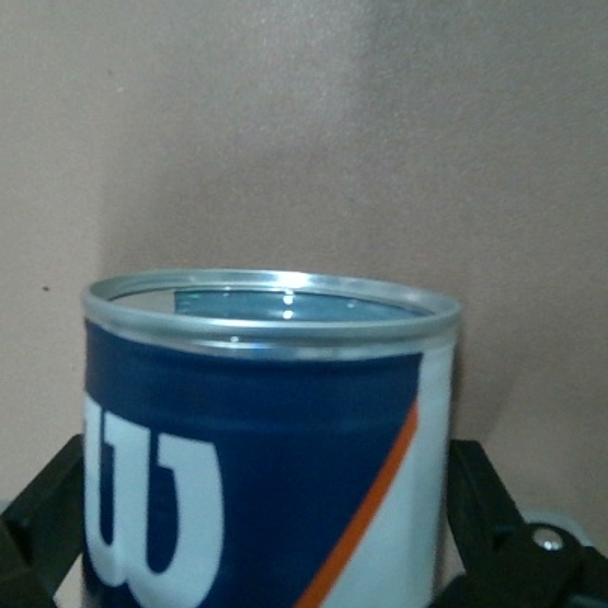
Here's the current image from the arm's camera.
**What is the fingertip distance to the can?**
0.084 meters

